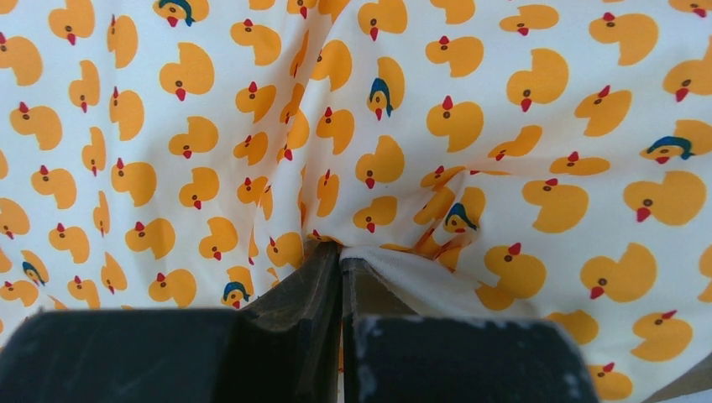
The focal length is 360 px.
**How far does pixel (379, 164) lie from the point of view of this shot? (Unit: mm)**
131mm

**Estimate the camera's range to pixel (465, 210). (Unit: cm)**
13.2cm

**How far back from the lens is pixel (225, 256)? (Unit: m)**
0.157m

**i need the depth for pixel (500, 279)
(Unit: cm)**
13.1cm

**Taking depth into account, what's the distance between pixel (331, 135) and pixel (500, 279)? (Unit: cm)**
8.1cm

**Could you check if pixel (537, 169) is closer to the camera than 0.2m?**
yes

